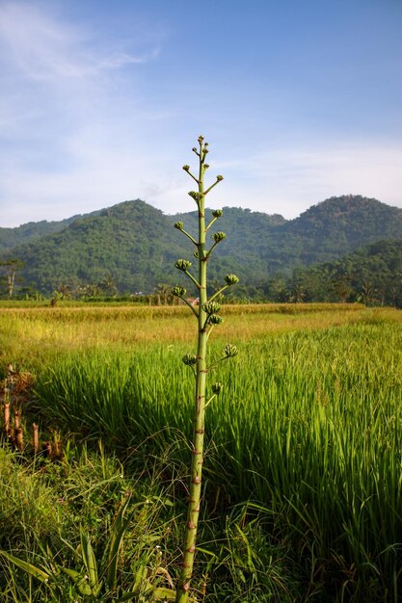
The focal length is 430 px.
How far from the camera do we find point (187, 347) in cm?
751

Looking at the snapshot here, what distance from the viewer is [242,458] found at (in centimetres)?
300

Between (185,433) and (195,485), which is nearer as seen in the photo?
(195,485)

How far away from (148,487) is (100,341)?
562cm

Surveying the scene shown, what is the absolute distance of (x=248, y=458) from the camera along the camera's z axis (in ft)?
9.81

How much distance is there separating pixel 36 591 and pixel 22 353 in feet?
19.5

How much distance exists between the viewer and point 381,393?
3.54 m

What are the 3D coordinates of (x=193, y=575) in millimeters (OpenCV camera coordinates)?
(-40, 1430, 2266)

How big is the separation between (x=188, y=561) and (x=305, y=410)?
6.34 ft

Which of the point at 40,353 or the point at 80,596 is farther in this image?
the point at 40,353

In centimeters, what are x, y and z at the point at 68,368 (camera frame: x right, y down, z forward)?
(-170, 86, 558)

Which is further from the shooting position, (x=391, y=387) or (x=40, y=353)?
(x=40, y=353)

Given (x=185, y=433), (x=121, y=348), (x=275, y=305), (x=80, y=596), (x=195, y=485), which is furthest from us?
(x=275, y=305)

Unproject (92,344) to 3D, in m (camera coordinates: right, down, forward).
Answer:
(-1.97, 0.78, 7.86)

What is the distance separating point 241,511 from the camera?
2.49 metres

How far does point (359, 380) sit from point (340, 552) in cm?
254

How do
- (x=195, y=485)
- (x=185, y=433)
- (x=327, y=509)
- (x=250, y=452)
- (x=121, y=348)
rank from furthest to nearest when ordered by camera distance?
(x=121, y=348) > (x=185, y=433) > (x=250, y=452) > (x=327, y=509) > (x=195, y=485)

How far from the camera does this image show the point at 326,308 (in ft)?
104

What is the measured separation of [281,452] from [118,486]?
1273 mm

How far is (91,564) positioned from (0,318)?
13.8m

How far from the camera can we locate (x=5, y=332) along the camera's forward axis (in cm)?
1033

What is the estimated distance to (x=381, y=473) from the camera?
232 centimetres

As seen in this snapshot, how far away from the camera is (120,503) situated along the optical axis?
8.57 ft
